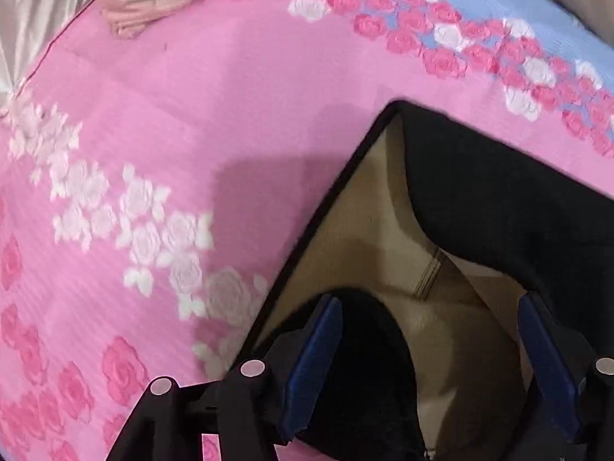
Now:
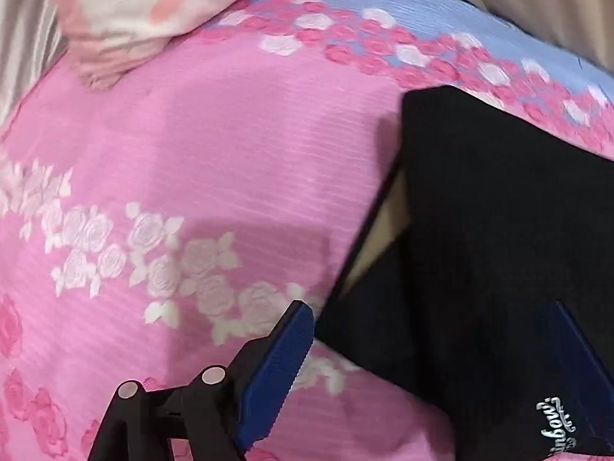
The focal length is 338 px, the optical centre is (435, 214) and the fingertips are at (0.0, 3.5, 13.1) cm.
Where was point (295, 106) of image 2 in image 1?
[306, 80]
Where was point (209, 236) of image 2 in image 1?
[192, 212]
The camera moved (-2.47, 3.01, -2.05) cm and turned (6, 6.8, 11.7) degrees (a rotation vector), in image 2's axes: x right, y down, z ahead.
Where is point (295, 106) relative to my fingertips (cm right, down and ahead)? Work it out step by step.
Same point in image 1: (306, 80)
Lens distortion: large, but it has little effect on this depth
Without the rotation = (306, 80) rotated by (-6, -6.8, -11.7) degrees = (241, 146)
Disparity in x = 241 - 295 = -54 px
Pixels from centre = 241 - 435 = -194 px
Depth = (focal length * move right - pixels from centre * move ahead) / disparity = (338 * (-2.47) - (-194) * (-2.05)) / (-54) = (-834.86 - 397.7) / (-54) = -1232.56 / (-54) = 22.8 cm
Right of the camera ≈ -10.4 cm
Down from the camera ≈ -8.0 cm
Offset = (right, down, depth) - fingertips = (-10.4, -8.0, 22.8) - (0.0, 3.5, 13.1) = (-10.4, -11.5, 9.7) cm
Between the fingers? no
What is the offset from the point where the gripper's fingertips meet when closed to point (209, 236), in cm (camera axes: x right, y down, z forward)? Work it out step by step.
Same point in image 1: (192, 212)
Lens distortion: too large to triangulate
Estimated depth ≈ 15.1 cm
Right of the camera ≈ -12.1 cm
Down from the camera ≈ 1.2 cm
Offset = (right, down, depth) - fingertips = (-12.1, 1.2, 15.1) - (0.0, 3.5, 13.1) = (-12.1, -2.3, 2.0) cm
Between the fingers? no
